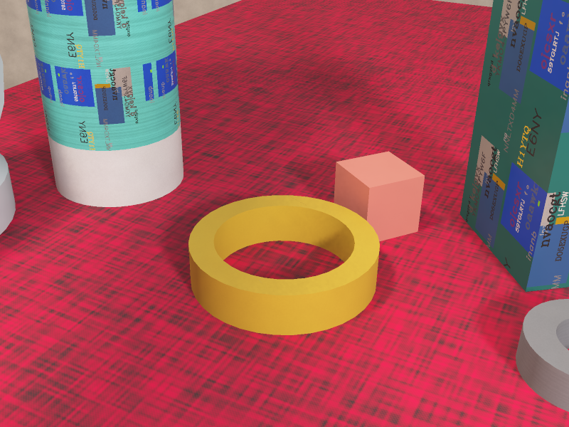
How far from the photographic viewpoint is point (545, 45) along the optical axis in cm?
34.0

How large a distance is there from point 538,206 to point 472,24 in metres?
0.590

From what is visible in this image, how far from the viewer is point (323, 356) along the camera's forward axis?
331 mm

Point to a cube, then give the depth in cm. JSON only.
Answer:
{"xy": [381, 193], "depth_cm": 40.7}

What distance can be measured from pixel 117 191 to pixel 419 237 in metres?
0.194

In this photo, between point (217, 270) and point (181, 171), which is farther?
point (181, 171)

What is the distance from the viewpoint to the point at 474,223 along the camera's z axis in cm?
43.3

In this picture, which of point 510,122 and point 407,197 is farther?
point 407,197

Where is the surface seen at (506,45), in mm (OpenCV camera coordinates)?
(119, -90, 376)

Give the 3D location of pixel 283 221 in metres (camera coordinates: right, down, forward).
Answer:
(-0.001, 0.005, 0.416)

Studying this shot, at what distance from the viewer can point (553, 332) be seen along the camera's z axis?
1.048 feet

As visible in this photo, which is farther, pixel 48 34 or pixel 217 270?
pixel 48 34

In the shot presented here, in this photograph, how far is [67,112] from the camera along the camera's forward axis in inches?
16.87

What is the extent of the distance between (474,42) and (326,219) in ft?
1.634

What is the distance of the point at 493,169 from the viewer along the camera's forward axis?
1.320 ft

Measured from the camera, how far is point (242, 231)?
409mm

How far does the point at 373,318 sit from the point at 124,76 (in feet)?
0.670

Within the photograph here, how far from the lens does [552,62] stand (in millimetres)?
335
